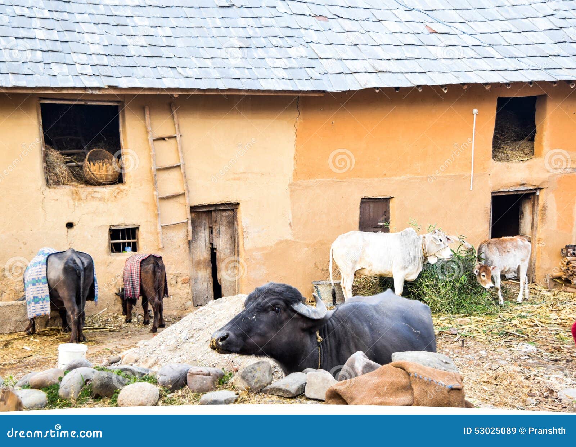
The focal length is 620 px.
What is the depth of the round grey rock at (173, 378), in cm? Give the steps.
Endpoints: (156, 376), (186, 376)
Physical span ≈ 30.5 cm
Span in pixels = 186 - 156 = 30 px
Distance from the camera = focal length × physical span / span in pixels = 620 × 30.5 / 30 = 630.3 cm
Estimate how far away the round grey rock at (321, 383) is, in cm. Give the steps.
Endpoints: (306, 381), (337, 381)
Physical span ≈ 29.0 cm
Span in pixels = 337 - 306 = 31 px
Distance from the camera = focal length × physical span / span in pixels = 620 × 29.0 / 31 = 580.0 cm
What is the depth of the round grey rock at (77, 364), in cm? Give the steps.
Endpoints: (63, 369), (92, 364)
Physical span ≈ 32.1 cm
Span in pixels = √((92 - 63)² + (369 - 364)²) = 29 px
Distance from the camera = focal length × physical span / span in pixels = 620 × 32.1 / 29 = 686.3 cm
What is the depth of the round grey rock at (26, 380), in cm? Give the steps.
Endpoints: (14, 386), (38, 372)
Physical span ≈ 28.5 cm
Span in pixels = √((38 - 14)² + (386 - 372)²) = 28 px
Distance from the camera = focal length × physical span / span in pixels = 620 × 28.5 / 28 = 631.1 cm
